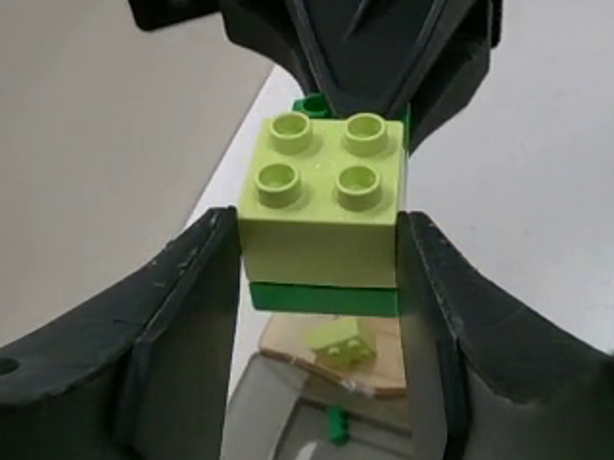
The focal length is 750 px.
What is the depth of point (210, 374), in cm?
11.1
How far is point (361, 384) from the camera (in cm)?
50.2
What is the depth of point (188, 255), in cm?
11.5
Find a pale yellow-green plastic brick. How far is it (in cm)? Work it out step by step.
Pixel: (321, 202)
Edge pixels: (316, 284), (325, 121)
Apparent span = √((325 - 316)² + (284 - 121)²) = 163 px
Real span ≈ 3.3 cm
Depth = focal length · real span / apparent span = 750 · 3.3 / 163 = 15.2 cm
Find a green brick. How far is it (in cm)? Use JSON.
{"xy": [277, 298], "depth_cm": 15.9}
